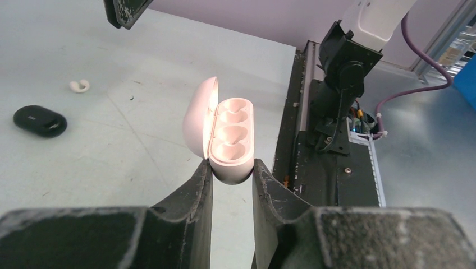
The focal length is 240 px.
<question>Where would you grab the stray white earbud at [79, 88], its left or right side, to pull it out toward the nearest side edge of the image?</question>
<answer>left</answer>
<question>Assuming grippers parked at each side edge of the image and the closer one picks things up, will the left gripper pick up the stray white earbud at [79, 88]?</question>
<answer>yes</answer>
